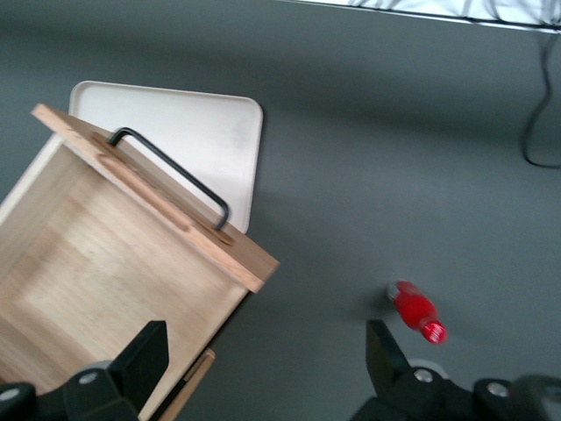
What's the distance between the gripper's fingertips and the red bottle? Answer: approximately 15.4in
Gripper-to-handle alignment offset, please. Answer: left: 7.0in and up: 4.4in
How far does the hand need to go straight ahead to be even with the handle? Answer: approximately 9.5in
